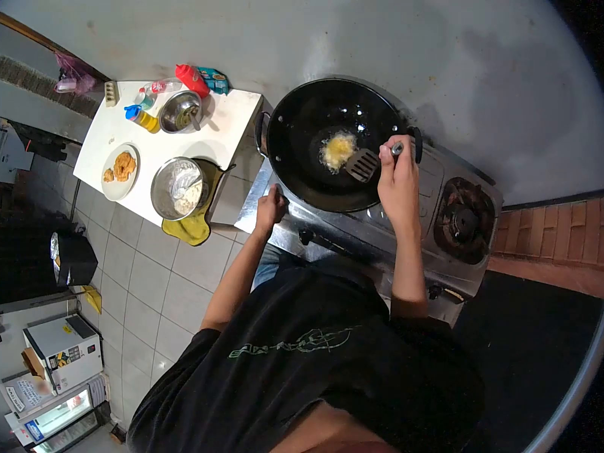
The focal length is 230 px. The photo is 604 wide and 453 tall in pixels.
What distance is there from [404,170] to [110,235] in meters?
2.385

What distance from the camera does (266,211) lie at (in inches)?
20.80

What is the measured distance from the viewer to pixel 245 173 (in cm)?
150.5

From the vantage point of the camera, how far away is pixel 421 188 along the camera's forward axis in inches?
22.18

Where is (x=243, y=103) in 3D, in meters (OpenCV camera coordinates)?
(-0.205, -0.462, 0.760)

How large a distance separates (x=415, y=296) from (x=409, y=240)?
10.7 centimetres

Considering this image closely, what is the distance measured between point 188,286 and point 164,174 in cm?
112.2

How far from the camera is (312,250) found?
27.39 inches

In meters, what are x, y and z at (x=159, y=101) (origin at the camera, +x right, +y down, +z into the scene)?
(-0.625, -0.575, 0.793)

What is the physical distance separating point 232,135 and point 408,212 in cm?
65.9

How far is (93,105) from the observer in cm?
127.0

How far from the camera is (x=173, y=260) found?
1.549 metres

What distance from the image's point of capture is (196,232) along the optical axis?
2.458 ft

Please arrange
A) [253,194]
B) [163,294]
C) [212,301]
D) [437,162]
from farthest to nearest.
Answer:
1. [163,294]
2. [253,194]
3. [437,162]
4. [212,301]

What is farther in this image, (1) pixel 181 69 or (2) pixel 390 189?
(1) pixel 181 69

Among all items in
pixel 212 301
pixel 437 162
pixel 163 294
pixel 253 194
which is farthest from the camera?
pixel 163 294

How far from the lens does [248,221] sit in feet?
2.296

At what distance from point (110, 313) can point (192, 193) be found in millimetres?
2060

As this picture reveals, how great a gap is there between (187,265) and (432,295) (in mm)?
1546

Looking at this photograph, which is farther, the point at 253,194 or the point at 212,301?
the point at 253,194

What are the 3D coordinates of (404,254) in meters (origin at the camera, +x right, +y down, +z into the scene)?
(0.164, 0.044, 0.343)

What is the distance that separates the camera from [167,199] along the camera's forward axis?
73.4cm

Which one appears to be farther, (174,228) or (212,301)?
(174,228)
